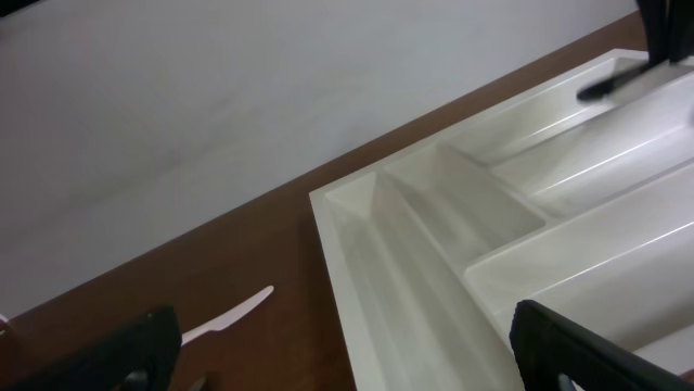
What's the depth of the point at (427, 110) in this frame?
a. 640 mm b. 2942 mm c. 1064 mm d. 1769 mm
a. 640 mm
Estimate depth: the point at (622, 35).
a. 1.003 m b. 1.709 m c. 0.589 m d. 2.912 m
c. 0.589 m
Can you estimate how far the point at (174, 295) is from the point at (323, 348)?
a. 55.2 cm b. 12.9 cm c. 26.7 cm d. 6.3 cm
c. 26.7 cm
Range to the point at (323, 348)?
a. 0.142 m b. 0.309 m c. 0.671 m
b. 0.309 m
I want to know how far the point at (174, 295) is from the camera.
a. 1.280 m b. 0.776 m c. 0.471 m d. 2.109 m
c. 0.471 m
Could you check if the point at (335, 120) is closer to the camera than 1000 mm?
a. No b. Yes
b. Yes
